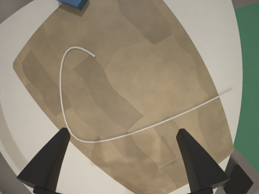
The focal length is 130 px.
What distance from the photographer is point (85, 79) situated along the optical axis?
20.0 centimetres

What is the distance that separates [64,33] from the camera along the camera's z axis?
6.95 inches

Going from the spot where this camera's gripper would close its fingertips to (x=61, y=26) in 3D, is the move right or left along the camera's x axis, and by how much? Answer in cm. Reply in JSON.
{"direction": "left", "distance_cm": 10.3}

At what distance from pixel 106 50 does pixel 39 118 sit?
18.6 cm

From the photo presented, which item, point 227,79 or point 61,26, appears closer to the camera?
point 61,26

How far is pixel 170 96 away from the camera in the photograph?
21.1cm

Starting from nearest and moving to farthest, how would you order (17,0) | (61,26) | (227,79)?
(61,26), (227,79), (17,0)

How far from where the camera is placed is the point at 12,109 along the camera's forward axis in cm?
21.3

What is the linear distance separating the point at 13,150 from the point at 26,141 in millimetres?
90

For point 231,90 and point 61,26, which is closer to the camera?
point 61,26

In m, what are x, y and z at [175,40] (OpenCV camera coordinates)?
(0.071, -0.087, 0.185)

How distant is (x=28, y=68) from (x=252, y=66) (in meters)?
0.749

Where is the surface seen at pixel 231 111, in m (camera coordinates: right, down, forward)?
(0.221, 0.031, 0.225)

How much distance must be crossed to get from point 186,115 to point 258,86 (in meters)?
0.477

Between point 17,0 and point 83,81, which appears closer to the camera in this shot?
point 83,81

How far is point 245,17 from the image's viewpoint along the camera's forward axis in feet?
1.092

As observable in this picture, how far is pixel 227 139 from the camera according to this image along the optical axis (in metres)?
0.246

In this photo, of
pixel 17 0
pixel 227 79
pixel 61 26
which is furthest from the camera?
pixel 17 0

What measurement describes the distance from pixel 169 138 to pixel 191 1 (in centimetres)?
25.2

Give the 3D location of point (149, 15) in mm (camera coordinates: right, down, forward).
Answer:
(32, -124, 173)

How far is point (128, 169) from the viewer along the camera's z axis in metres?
0.257

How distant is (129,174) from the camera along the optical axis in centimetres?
26.2

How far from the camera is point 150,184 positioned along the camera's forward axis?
0.909ft

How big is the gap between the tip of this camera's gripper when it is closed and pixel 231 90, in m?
0.235

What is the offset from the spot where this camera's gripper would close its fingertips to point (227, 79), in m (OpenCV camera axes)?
(0.195, -0.068, 0.085)

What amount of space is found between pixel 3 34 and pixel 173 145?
1.393 feet
